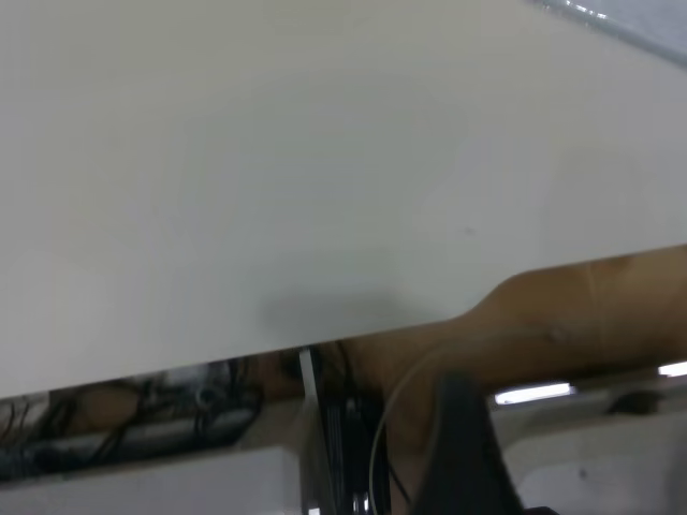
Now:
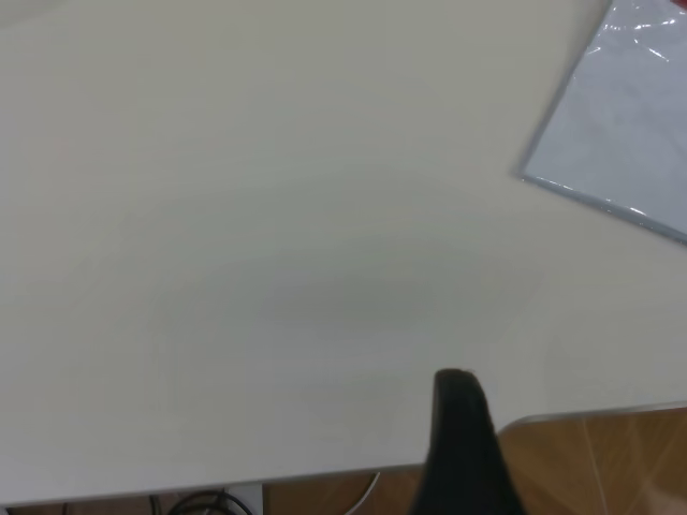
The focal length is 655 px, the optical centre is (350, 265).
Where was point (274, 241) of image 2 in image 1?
[255, 102]
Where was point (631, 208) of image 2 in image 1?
[645, 31]
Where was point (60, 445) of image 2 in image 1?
[83, 332]
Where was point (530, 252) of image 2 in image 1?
[532, 94]
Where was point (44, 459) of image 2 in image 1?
[71, 346]
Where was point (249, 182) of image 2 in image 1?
[216, 29]
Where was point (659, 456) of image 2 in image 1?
hidden
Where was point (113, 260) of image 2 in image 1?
[86, 137]
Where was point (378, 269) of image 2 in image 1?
[370, 127]
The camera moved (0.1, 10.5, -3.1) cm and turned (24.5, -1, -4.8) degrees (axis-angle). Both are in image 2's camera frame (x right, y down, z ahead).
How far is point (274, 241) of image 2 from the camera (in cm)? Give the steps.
Same point in image 1: (255, 102)
Lens distortion: small
Corrected for the turn = (255, 102) rotated by (-24.5, 1, 4.8) degrees = (270, 380)
Disparity in y = 380 - 241 = 139 px
Pixels from centre = 380 - 265 = 115 px
Depth = (focal length * move down - pixels from centre * move ahead) / disparity = (655 * 10.5 - 115 * (-3.1)) / 139 = (6877.5 - (-356.5)) / 139 = 7234 / 139 = 52.0 cm
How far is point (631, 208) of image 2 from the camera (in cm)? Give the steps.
Same point in image 1: (645, 31)
Lens distortion: small
Corrected for the turn = (645, 31) rotated by (-24.5, 1, 4.8) degrees = (651, 344)
Disparity in y = 344 - 208 = 136 px
Pixels from centre = 344 - 265 = 79 px
Depth = (focal length * move down - pixels from centre * move ahead) / disparity = (655 * 10.5 - 79 * (-3.1)) / 136 = (6877.5 - (-244.9)) / 136 = 7122.4 / 136 = 52.4 cm
